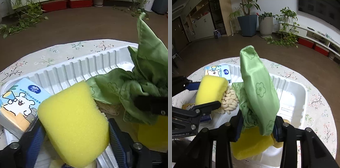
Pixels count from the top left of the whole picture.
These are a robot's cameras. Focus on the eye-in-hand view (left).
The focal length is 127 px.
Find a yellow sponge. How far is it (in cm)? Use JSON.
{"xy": [73, 124], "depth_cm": 9.9}
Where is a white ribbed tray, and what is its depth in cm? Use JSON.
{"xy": [76, 69], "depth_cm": 21.6}
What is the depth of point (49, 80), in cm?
20.6
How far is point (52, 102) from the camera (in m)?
0.105
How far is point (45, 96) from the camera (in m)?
0.173
